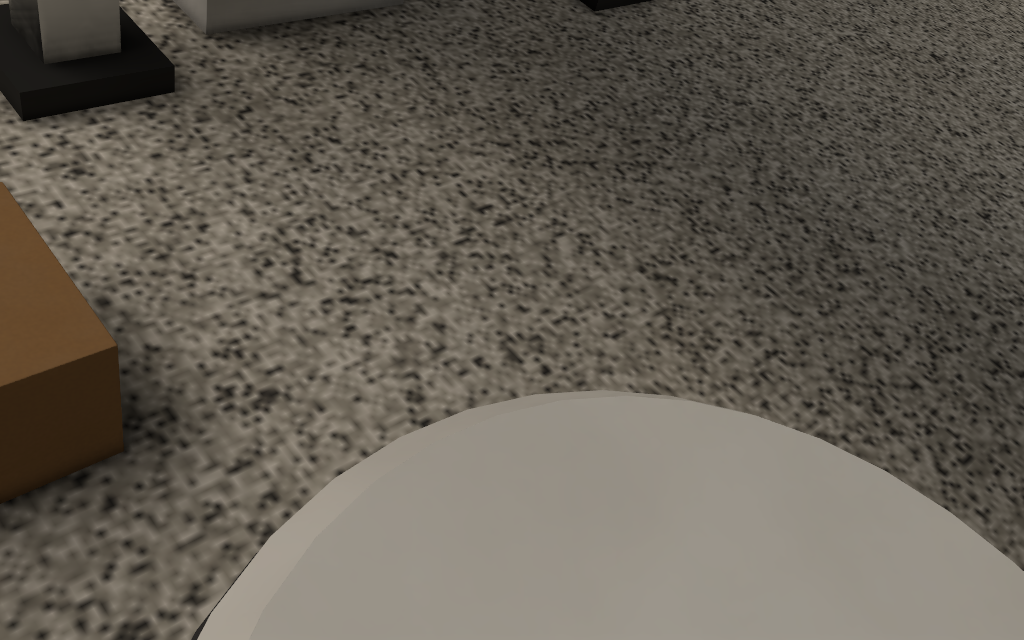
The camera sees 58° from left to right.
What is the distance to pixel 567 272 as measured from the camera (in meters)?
1.455

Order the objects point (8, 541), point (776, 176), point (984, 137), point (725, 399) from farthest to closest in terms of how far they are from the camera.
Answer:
point (984, 137) → point (776, 176) → point (725, 399) → point (8, 541)

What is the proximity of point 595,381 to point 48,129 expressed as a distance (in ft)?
2.952

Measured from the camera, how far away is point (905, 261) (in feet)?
5.693

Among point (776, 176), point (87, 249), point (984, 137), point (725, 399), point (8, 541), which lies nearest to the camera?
point (8, 541)

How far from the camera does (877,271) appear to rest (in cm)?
168.7

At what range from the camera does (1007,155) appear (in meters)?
2.180

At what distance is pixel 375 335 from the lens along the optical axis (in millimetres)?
1255

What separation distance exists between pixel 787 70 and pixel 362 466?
80.61 inches

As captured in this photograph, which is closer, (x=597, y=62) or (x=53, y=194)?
(x=53, y=194)

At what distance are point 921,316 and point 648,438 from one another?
1362mm

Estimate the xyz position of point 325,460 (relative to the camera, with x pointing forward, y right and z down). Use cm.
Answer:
(109.4, -22.3, 16.8)

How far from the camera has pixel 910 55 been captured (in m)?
2.463

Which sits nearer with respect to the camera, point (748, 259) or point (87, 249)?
point (87, 249)

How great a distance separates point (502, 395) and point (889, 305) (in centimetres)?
79.1

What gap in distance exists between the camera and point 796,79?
7.131 ft

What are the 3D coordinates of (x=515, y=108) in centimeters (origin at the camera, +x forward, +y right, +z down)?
(175.9, 0.7, -40.6)

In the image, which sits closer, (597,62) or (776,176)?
(776,176)

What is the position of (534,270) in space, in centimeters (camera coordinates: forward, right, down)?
(143.8, 3.5, -7.8)

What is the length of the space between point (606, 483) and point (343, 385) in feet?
2.676

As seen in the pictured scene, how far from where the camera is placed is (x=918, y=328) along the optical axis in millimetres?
1594

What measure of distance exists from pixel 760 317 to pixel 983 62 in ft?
5.165

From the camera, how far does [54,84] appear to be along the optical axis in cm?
137.5
